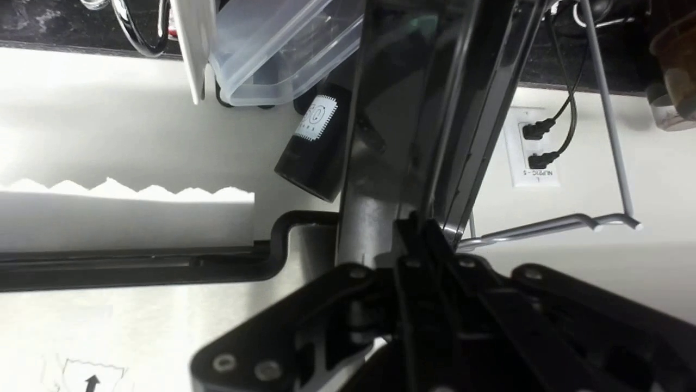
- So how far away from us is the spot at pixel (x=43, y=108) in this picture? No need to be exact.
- about 0.41 m
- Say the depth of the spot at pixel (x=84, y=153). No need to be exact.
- about 0.41 m
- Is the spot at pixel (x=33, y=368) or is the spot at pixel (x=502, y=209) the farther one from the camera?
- the spot at pixel (x=502, y=209)
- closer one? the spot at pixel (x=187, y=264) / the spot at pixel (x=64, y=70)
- the spot at pixel (x=187, y=264)
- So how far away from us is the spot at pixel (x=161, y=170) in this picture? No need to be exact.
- about 0.42 m
